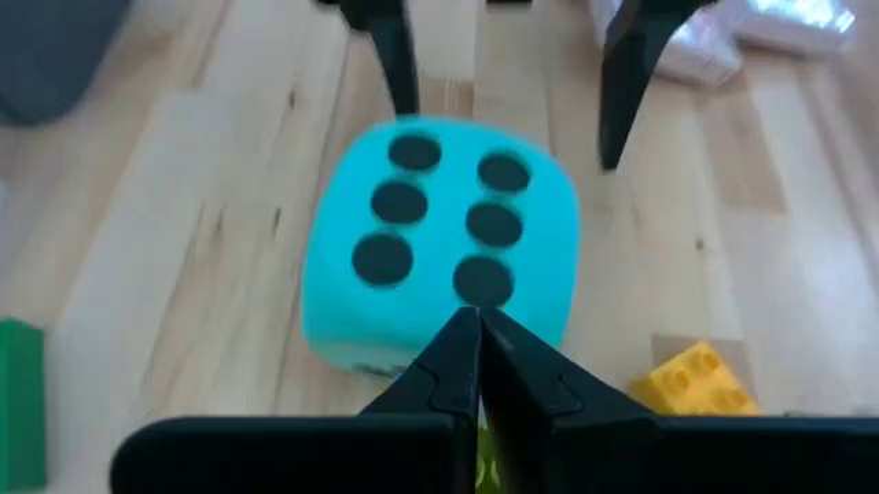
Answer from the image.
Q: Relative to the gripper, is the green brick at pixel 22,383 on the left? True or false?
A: True.
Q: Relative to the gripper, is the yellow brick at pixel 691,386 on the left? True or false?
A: False.
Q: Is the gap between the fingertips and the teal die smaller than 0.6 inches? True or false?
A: False.
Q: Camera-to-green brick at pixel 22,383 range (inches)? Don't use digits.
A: Seven inches.
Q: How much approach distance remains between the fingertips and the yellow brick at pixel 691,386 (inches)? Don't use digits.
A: Two inches.
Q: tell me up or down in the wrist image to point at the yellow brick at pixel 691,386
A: Down.
